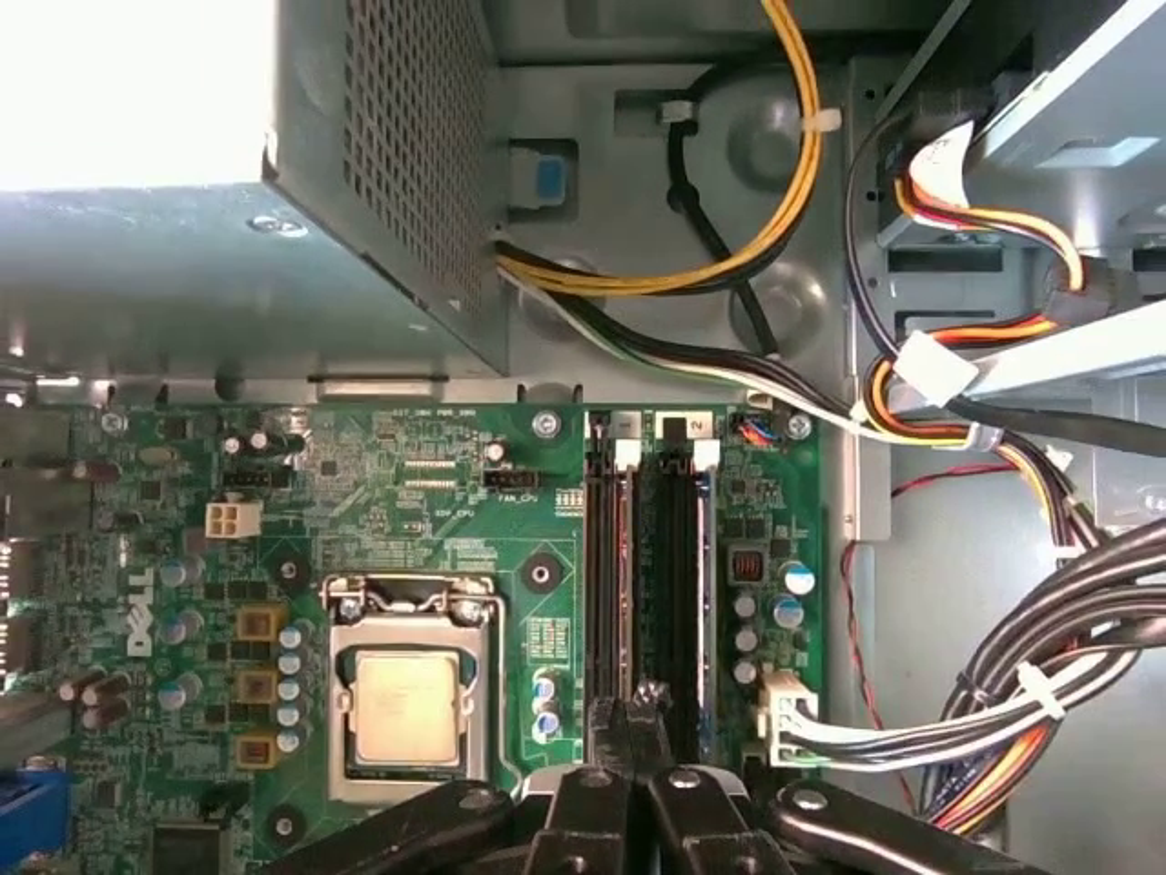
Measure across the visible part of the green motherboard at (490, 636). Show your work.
Real span: about 23.1 cm
Edge pixels: (44, 641), (820, 633)
Span in the image = sqrt((820 - 44)^2 + (641 - 633)^2) = 776 px
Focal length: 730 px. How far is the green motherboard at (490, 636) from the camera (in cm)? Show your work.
Depth = focal length * real span / span in the image = 730 * 23.1 / 776 = 21.7 cm
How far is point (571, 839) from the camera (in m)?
0.08
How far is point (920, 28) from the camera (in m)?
0.20
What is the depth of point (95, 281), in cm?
11.1
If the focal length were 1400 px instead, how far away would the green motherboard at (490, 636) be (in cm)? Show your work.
Depth = focal length * real span / span in the image = 1400 * 23.1 / 776 = 41.7 cm
